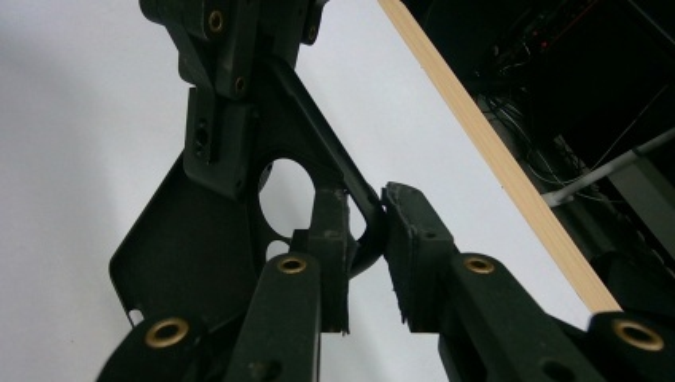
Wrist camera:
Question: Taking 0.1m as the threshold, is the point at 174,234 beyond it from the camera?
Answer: yes

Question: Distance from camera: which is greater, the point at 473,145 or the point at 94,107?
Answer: The point at 473,145, I'd say.

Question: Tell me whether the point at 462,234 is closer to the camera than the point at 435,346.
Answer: no

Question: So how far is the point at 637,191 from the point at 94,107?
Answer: About 1.735m.

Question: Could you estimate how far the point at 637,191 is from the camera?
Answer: 1.339m from the camera.

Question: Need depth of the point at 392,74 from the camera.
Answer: 0.444m.

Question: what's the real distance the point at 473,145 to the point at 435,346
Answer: Straight line: 0.261m.

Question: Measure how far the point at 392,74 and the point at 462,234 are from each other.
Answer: Around 0.224m.

